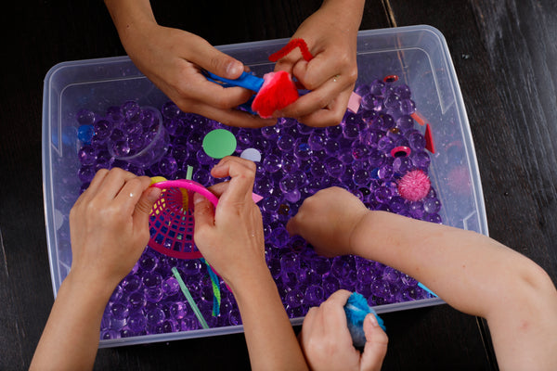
Prompt: Please work out how wide the pink plastic net scoop seen at 175,218 is. In m, please.
Response: 0.081 m

Prompt: Judging by the image, how wide do you think the blue plastic straw seen at 189,299 is in m?
Response: 0.005 m

Prompt: length the blue plastic straw seen at 189,299 please
In m, please.
Response: 0.072 m

